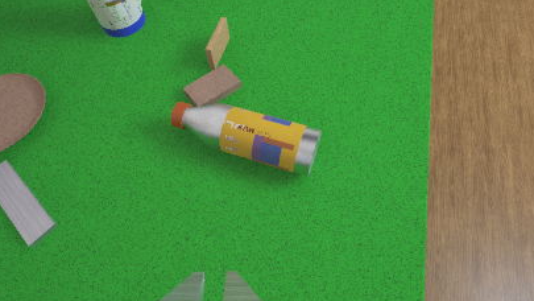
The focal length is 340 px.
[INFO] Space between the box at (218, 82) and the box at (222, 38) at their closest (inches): 0.3
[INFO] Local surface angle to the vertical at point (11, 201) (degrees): 90
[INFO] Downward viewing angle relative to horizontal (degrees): 61
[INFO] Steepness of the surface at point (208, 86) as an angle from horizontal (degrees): 0
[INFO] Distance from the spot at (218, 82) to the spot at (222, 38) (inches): 2.7
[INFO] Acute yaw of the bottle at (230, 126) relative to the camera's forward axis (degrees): 67
